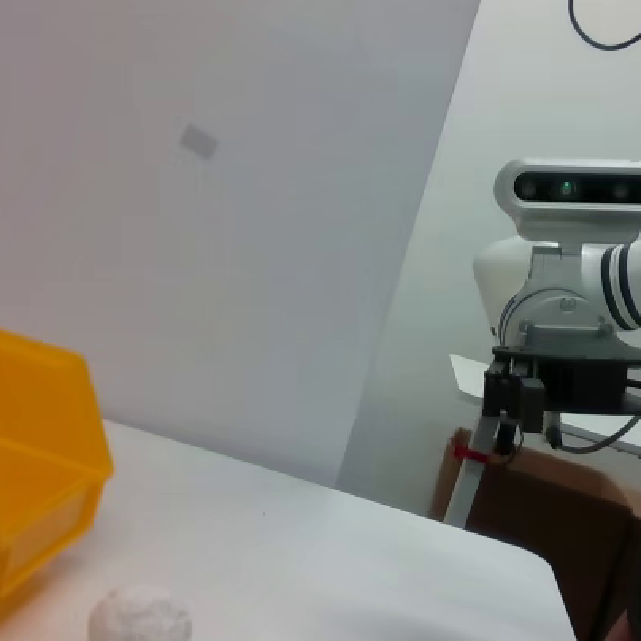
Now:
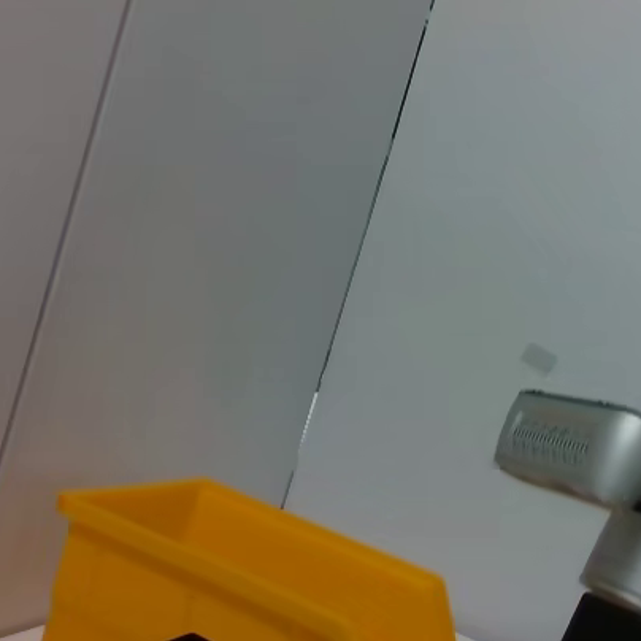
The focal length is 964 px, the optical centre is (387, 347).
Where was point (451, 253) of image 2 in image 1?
[96, 21]
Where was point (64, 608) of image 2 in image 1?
out of view
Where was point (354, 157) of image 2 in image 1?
out of view
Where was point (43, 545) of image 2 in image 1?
out of view
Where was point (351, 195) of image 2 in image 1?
out of view
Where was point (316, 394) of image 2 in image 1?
out of view
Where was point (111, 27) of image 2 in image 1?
out of view
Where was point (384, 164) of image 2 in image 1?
out of view
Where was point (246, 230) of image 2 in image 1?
out of view
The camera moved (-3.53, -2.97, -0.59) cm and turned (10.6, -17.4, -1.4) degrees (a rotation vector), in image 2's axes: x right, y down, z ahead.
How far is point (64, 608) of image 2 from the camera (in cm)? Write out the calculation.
Same point in image 1: out of view, so can't triangulate
Estimated depth ≈ 51.9 cm
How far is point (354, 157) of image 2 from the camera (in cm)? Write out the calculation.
Same point in image 1: out of view, so can't triangulate
Estimated depth ≈ 84.5 cm
